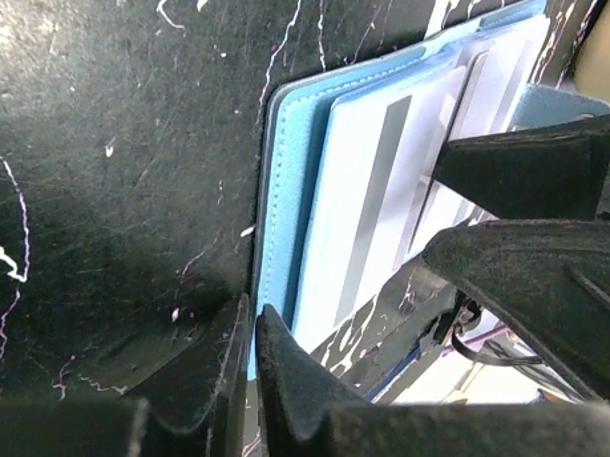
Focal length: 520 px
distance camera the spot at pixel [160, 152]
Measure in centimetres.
About 9.6 cm.
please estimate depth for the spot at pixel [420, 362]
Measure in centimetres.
About 43.4 cm.
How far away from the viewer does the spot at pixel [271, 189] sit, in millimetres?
About 126 mm.
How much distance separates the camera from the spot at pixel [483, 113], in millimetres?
About 203 mm.
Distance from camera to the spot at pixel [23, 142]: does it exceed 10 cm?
No.
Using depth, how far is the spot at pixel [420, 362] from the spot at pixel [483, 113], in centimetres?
About 27.9 cm.
